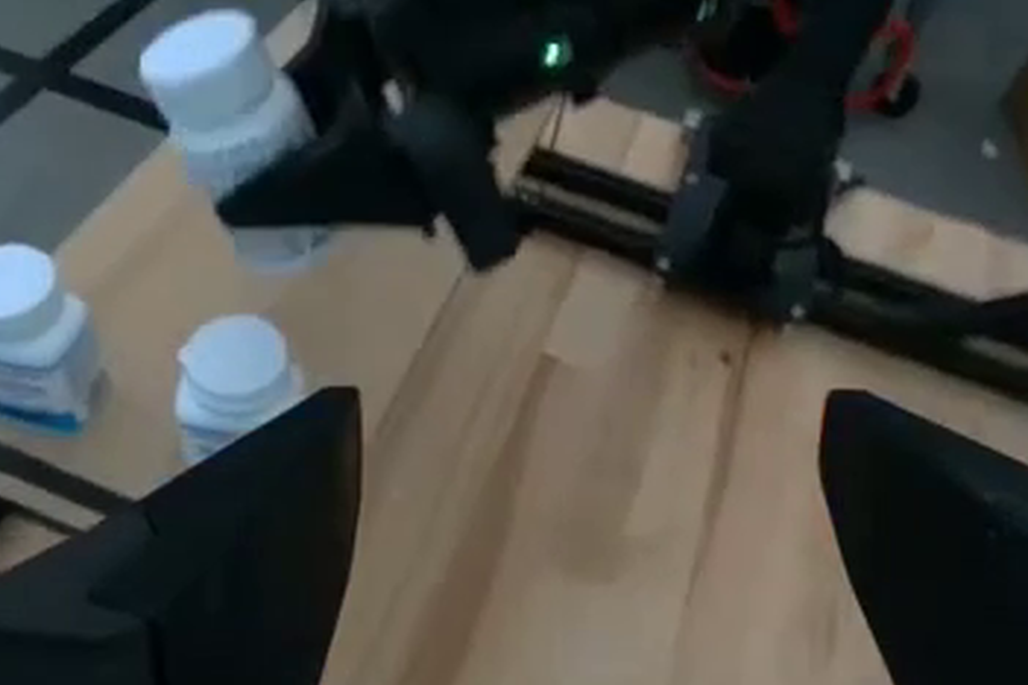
> Calling sorted(objects, key=lambda o: o.y) on pixel coordinates with y pointing down, which is last, the white-capped medicine bottle at (238,373) or the cap at (206,65)?
the white-capped medicine bottle
> Moving the center of a region of interest from the white bottle at (19,329) over to the white-capped medicine bottle at (238,373), is the horizontal move to the right or left?
right
> If a robot wrongly reported which side of the white bottle at (19,329) the white-capped medicine bottle at (238,373) is on, what did it report, right or left?
left
> A scan reads the image's pixels row by row starting from the top. Which does it reach first, the cap at (206,65) or the white bottle at (19,329)?
the cap
